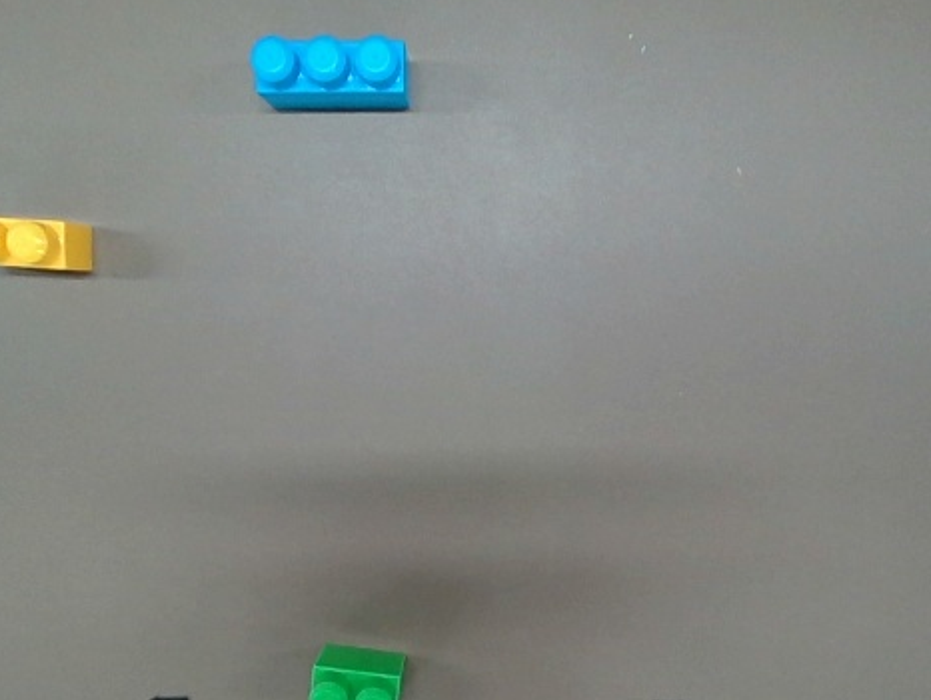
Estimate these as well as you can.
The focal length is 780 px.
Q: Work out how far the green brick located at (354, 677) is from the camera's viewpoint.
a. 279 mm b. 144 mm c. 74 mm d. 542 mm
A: d. 542 mm
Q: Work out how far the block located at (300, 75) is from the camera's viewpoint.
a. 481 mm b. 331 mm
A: a. 481 mm
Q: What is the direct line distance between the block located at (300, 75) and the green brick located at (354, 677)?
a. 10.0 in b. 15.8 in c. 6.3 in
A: b. 15.8 in
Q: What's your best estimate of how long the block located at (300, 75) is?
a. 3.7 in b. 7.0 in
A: a. 3.7 in
